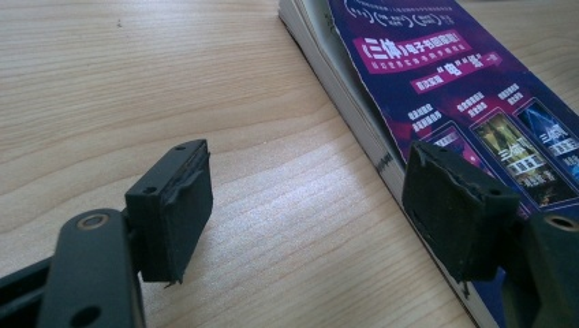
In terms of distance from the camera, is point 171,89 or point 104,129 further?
point 171,89

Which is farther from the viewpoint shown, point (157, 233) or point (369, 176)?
point (369, 176)

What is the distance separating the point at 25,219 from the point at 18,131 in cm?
3.8

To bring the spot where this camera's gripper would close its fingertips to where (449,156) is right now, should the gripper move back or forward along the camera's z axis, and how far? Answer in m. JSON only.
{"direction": "back", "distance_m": 0.024}

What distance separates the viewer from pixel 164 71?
15.0 centimetres

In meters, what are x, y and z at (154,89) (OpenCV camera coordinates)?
(-0.064, -0.036, 0.142)

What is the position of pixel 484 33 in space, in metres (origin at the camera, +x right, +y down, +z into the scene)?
(0.163, -0.108, 0.243)

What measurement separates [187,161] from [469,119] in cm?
16.4

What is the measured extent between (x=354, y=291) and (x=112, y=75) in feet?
0.48

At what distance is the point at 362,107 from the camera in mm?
151

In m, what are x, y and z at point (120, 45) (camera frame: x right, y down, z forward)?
(-0.086, -0.060, 0.150)

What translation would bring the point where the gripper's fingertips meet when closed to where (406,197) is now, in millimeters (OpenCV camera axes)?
(30, 5, -11)

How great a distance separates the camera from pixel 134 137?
0.13m

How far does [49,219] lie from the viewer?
101mm

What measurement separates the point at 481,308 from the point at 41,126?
0.19 metres

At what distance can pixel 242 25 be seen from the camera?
0.18m

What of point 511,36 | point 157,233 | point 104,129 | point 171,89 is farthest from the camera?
point 511,36

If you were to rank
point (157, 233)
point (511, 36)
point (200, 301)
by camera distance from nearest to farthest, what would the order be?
point (157, 233), point (200, 301), point (511, 36)

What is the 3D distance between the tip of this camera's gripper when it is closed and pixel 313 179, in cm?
2.6

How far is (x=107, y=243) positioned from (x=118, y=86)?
10.2 cm

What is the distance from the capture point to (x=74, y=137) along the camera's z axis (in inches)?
4.70

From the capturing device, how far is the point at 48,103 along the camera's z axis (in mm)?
124

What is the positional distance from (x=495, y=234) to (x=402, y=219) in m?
0.07

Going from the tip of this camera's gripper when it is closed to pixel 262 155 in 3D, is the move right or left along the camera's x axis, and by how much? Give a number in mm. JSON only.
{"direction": "left", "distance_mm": 22}

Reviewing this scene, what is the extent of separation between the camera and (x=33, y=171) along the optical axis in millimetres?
108

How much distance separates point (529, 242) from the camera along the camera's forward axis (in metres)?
0.06

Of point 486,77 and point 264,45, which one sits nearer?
point 264,45
